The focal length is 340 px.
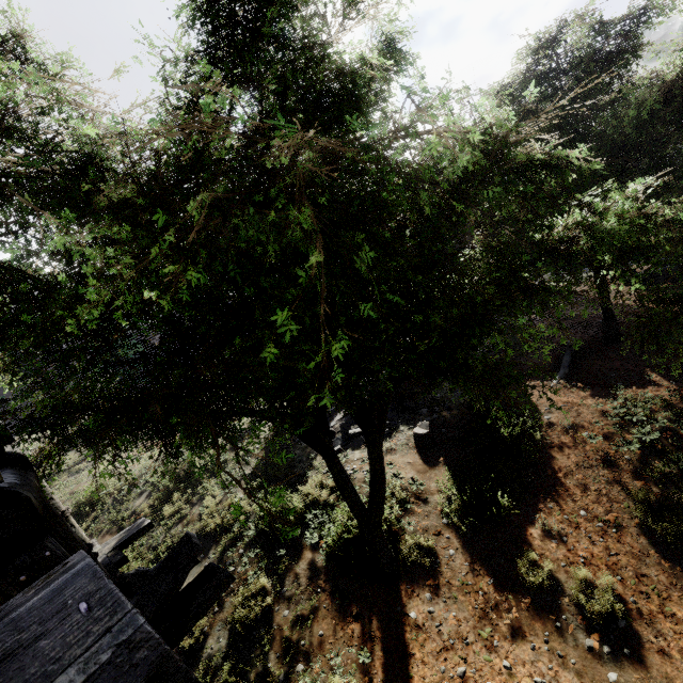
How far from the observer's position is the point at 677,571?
17.4 ft

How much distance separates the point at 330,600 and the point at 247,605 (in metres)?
1.71

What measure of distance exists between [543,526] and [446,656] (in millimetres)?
2813

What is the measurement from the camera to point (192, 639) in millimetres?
6379

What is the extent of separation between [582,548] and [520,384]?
348 centimetres

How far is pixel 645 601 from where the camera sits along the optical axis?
5.14m

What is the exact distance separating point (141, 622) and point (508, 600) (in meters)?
6.64

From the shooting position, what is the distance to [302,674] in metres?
5.45

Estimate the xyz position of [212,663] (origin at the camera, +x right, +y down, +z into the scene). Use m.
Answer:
(-2.27, 5.69, 6.04)

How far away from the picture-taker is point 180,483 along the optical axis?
36.3ft

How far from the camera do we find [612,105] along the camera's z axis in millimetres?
7750

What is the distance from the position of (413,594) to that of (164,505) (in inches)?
310

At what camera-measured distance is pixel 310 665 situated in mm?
5621

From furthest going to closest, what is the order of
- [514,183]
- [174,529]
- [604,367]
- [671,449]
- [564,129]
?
[604,367] → [174,529] → [564,129] → [671,449] → [514,183]

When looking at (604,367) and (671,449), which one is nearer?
(671,449)

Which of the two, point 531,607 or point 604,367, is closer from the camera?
point 531,607

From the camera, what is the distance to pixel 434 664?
5.19m

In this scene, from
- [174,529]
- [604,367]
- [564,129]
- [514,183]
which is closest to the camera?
[514,183]

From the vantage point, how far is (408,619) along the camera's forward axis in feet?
18.9

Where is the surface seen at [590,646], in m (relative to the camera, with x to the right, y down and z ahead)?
(3.56, 4.35, 4.88)

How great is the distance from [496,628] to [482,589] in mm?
531

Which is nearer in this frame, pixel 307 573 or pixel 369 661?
pixel 369 661

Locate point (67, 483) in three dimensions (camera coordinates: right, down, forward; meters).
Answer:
(-10.73, 5.58, 13.38)
